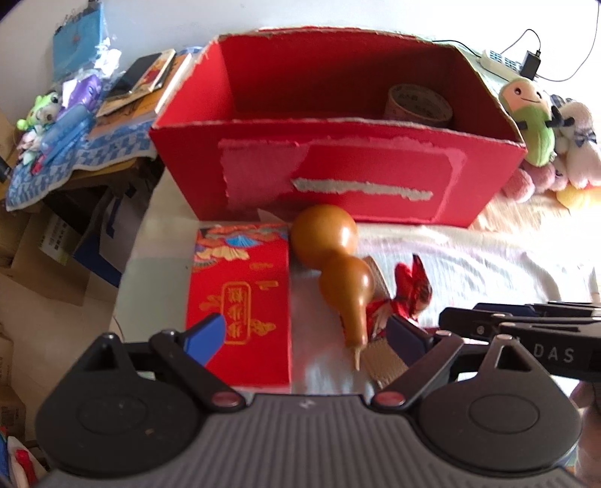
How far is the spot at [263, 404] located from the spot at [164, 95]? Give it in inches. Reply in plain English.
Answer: Around 20.8in, point to point.
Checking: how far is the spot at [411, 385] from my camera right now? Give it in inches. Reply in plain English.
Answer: Roughly 2.6in from the viewpoint.
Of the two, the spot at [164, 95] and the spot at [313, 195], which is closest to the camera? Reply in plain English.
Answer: Should be the spot at [313, 195].
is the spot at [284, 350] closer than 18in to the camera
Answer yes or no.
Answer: yes
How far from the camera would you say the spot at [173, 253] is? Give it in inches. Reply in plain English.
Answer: It's about 10.5in away.
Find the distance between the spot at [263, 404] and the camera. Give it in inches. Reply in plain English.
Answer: Close to 2.3in.
